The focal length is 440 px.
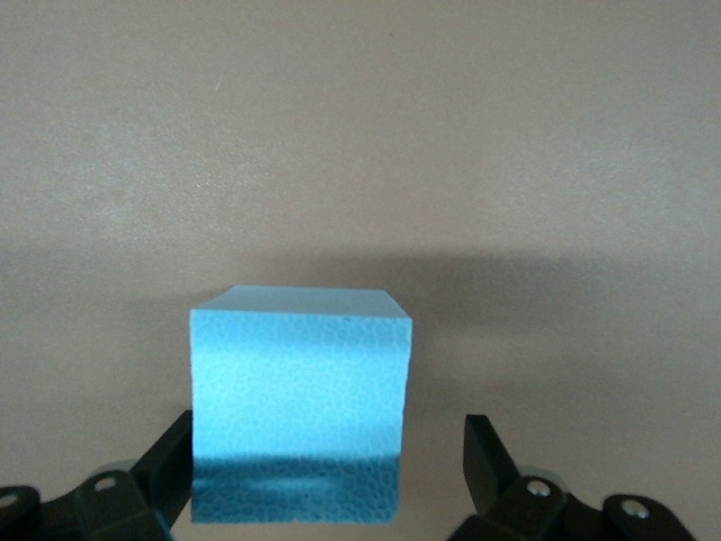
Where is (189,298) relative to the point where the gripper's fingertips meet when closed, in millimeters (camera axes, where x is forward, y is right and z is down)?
(7, -58, -53)

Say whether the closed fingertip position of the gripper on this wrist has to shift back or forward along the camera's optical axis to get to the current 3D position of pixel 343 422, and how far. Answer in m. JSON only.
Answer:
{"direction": "back", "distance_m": 0.047}

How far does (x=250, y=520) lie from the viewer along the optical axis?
11.7 centimetres

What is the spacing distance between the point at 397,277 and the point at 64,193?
0.132 m

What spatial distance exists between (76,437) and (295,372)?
0.391ft

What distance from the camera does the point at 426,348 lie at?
182 mm

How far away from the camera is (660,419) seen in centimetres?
19.4

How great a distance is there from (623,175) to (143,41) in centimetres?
19.8

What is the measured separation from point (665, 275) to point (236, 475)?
0.616ft

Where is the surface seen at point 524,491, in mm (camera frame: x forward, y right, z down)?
(104, 39, 52)

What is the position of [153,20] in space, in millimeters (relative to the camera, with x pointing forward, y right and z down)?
(162, -79, -95)

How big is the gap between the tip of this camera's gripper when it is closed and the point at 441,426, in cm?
4.8

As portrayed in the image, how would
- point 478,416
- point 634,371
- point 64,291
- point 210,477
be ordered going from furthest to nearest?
1. point 634,371
2. point 64,291
3. point 478,416
4. point 210,477

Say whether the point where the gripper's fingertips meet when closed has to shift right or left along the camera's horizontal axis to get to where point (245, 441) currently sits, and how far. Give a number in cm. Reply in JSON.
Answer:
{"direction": "left", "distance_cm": 2.1}

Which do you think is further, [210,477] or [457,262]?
[457,262]

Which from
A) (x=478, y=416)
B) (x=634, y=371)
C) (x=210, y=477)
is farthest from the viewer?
(x=634, y=371)

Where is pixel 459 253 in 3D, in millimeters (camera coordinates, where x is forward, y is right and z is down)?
(179, 39, -9)

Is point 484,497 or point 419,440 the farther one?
point 419,440

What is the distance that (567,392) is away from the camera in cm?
18.9

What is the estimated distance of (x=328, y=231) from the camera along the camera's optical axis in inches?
6.85

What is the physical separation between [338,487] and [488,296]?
99 millimetres

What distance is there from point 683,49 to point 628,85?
0.028 metres

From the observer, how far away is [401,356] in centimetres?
11.8

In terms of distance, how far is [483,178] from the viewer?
0.178m

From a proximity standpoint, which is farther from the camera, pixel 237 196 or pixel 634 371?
pixel 634 371

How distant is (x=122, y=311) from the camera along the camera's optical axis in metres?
0.170

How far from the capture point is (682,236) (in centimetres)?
18.7
